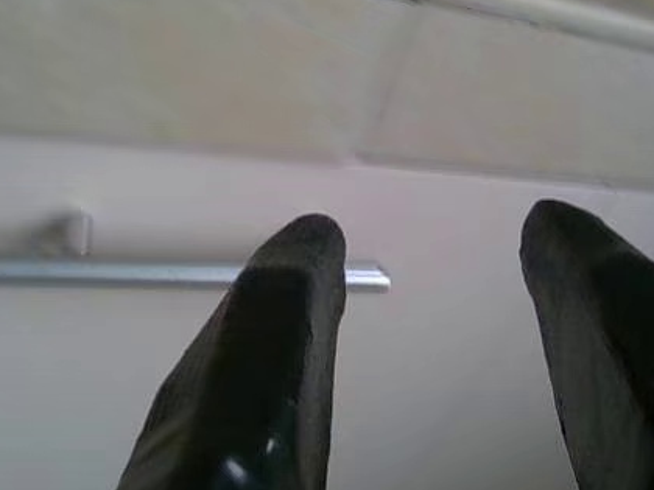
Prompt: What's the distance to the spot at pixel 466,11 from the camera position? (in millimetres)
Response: 213 millimetres

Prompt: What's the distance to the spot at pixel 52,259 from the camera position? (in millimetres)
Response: 260 millimetres

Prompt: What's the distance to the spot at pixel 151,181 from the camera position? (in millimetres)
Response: 248 millimetres

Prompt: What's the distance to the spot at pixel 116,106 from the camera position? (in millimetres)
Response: 220 millimetres

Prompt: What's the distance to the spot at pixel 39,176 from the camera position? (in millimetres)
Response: 238 millimetres

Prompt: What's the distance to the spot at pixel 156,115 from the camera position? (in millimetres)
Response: 226 millimetres

